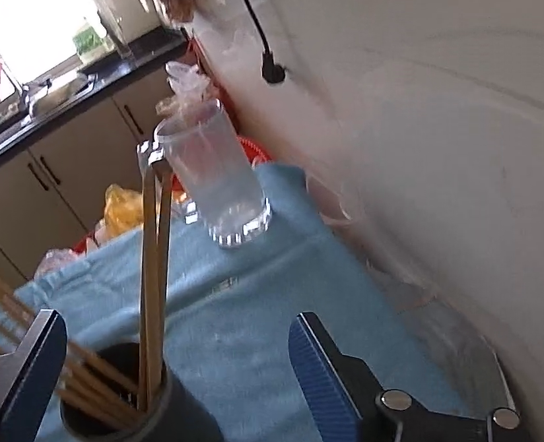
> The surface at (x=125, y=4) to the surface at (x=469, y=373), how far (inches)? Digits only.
71.8
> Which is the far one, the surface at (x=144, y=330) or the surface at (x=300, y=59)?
surface at (x=300, y=59)
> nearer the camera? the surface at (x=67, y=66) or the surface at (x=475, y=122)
surface at (x=475, y=122)
